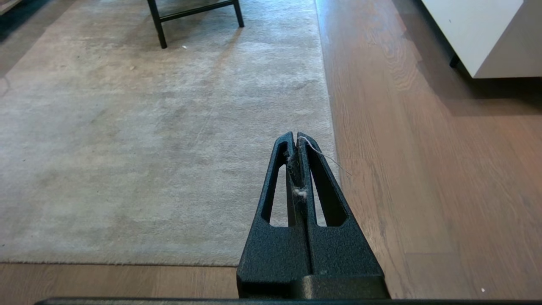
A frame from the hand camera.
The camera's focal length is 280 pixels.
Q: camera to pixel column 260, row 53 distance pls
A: Close to 1242 millimetres.
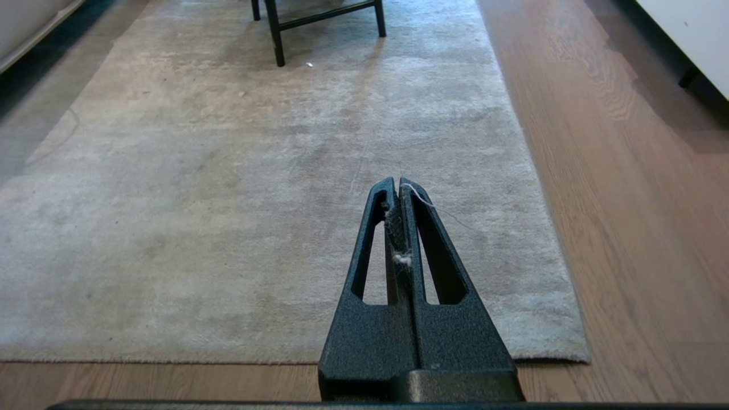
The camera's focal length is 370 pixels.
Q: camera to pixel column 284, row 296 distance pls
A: Close to 775 millimetres.
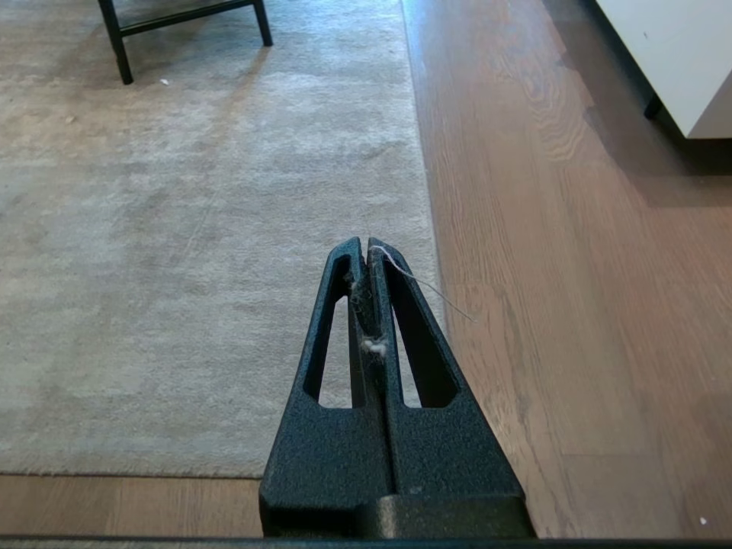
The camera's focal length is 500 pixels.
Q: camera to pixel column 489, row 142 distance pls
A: Close to 1142 millimetres.
